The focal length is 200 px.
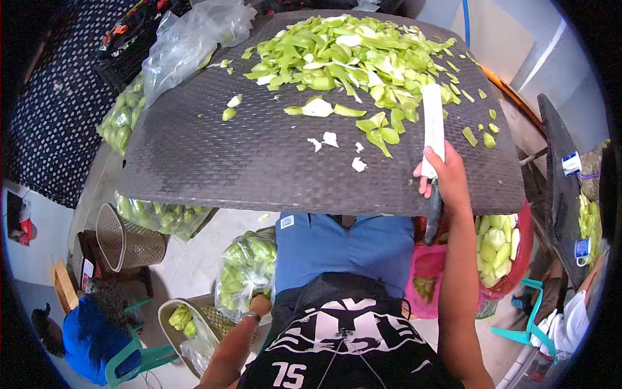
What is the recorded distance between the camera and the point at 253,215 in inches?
41.52

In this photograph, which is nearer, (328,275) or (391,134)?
(391,134)

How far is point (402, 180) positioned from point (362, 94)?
21.1 centimetres

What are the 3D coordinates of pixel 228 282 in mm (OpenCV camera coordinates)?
(-269, 293, 574)

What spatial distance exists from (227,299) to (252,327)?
17.6cm

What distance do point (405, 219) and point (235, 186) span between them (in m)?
0.467

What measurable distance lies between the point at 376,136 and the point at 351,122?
58mm

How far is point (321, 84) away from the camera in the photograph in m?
0.388

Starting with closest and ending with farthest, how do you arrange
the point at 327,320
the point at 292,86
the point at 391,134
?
1. the point at 327,320
2. the point at 391,134
3. the point at 292,86

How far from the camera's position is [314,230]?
0.522m

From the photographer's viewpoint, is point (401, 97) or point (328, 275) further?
point (328, 275)

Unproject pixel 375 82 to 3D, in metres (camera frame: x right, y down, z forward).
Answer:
(0.147, -0.247, 0.379)

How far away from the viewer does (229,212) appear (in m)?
1.053

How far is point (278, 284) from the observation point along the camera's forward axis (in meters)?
0.519

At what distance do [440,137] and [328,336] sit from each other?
1.295 feet

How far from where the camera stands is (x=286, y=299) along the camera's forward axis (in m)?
0.471

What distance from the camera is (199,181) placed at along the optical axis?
1.218 feet

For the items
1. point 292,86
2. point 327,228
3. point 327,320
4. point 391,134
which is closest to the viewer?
point 327,320

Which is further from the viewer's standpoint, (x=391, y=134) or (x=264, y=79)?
(x=264, y=79)

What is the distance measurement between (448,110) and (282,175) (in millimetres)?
417

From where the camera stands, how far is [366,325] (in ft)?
0.983

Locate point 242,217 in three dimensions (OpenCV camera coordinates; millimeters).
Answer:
(-369, 134, 1047)

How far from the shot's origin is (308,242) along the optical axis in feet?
1.683
